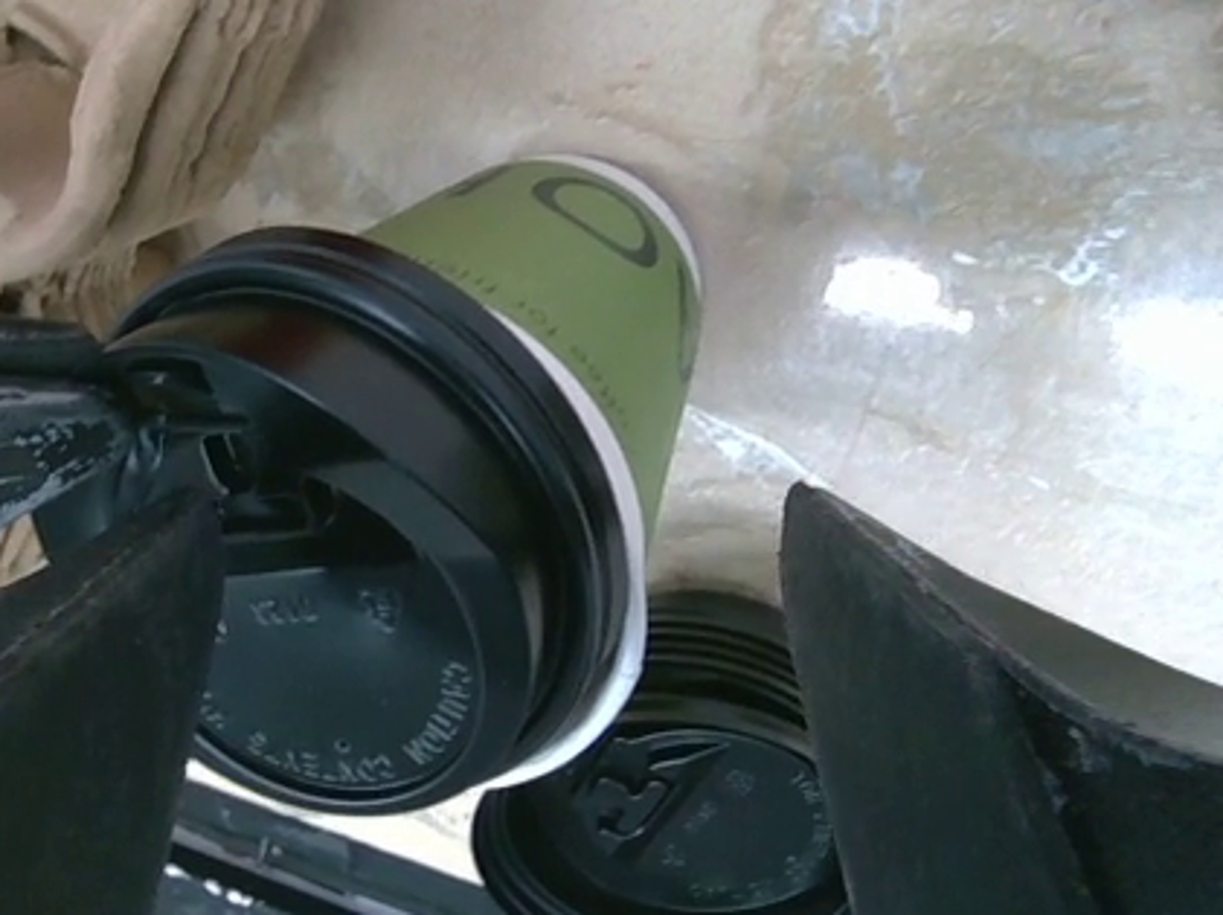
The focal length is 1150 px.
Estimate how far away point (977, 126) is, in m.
0.22
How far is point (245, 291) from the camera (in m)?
0.15
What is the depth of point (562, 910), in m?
0.27
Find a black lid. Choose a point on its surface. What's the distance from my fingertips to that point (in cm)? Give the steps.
Where the fingertips would meet: at (497, 512), depth ≈ 14.9 cm
Black lid: at (422, 617), depth ≈ 14.4 cm
Forward = object depth - fingertip depth = 14.4 - 14.9 = -0.5 cm
Right of the fingertips ≈ -0.9 cm
Down from the fingertips ≈ 1.3 cm
Straight-line distance = √(forward² + right² + down²) = √((-0.5)² + (-0.9)² + 1.3²) = 1.7 cm
